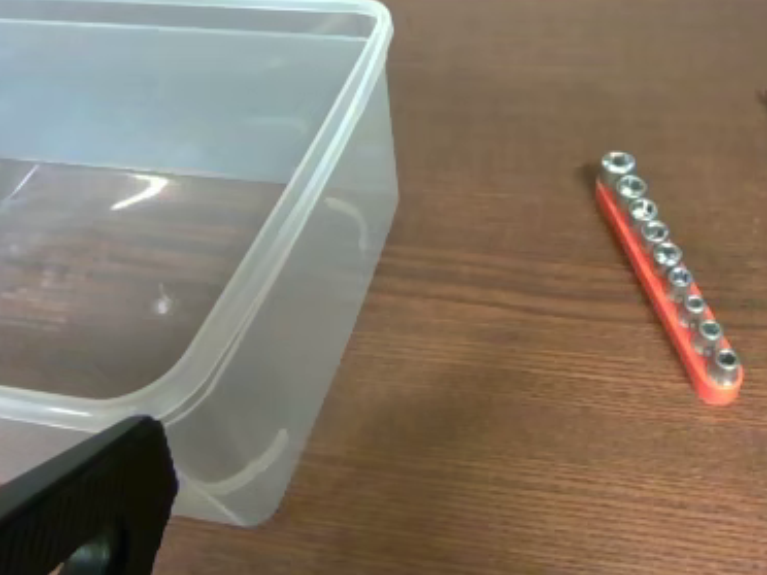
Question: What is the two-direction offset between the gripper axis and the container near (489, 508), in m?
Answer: Right: 0.002 m / down: 0.112 m

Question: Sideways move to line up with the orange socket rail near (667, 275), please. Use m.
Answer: Right: 0.072 m

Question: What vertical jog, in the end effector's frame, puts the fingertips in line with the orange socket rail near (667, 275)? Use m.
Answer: Down: 0.064 m

